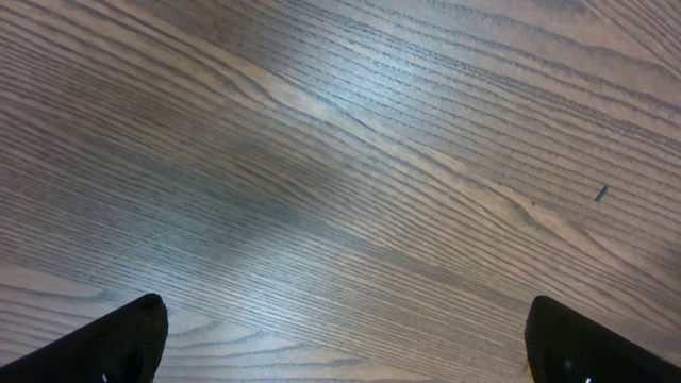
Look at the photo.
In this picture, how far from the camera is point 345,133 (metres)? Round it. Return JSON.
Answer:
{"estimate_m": 0.21}
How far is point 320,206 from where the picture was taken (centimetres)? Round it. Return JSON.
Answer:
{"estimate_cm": 22}
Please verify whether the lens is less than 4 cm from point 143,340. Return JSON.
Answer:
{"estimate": false}
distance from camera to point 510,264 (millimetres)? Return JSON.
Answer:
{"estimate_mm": 262}
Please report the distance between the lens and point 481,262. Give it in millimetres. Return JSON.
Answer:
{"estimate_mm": 256}
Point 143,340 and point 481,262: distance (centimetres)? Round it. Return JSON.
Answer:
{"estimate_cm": 23}
